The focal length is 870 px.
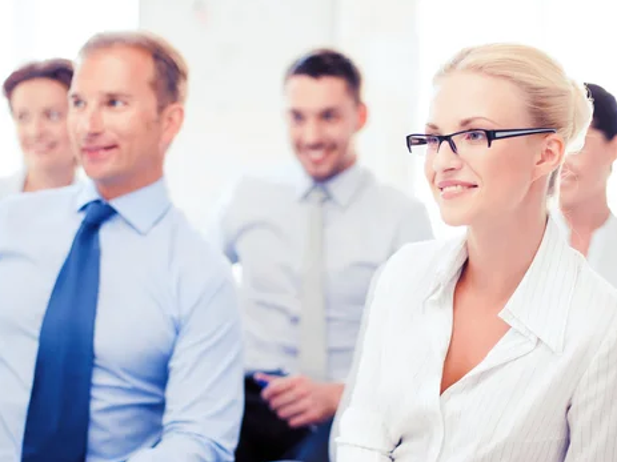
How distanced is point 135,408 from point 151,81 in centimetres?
70

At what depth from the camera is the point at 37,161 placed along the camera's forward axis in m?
2.40

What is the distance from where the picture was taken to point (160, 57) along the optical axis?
1914 mm

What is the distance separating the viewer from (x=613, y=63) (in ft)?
6.78

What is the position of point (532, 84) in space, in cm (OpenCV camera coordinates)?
(35, -23, 137)

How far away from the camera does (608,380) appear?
4.28 ft

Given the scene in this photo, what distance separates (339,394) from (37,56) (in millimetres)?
1379

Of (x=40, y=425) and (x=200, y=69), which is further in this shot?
(x=200, y=69)

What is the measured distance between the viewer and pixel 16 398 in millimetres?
1805

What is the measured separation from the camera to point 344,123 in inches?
105

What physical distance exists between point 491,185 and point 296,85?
1.40 meters

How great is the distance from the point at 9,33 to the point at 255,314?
1.16 m

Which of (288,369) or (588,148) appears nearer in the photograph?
(588,148)

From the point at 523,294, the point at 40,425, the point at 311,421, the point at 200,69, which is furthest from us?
the point at 200,69

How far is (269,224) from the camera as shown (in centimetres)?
264

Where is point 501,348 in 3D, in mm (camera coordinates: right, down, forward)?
(312, 189, 1404)

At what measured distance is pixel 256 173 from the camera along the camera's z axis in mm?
2747

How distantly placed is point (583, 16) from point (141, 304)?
4.38 feet

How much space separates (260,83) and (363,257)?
0.93 metres

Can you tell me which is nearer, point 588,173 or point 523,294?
point 523,294

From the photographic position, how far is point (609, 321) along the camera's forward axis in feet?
4.35

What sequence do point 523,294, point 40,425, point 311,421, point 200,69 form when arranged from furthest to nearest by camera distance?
1. point 200,69
2. point 311,421
3. point 40,425
4. point 523,294

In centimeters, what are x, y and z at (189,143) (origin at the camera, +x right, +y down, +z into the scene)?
(-42, -31, 309)
